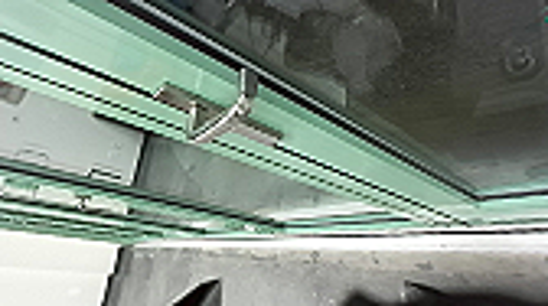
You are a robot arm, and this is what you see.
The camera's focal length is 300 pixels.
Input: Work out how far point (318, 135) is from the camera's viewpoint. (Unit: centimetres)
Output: 45.1
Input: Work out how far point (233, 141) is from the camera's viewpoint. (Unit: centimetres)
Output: 50.3
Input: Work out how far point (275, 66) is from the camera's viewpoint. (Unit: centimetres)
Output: 36.1
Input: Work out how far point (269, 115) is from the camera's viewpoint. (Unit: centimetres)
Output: 40.7
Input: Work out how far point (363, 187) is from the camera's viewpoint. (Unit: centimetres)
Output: 69.3
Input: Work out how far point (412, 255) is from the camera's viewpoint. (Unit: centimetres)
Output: 117.0
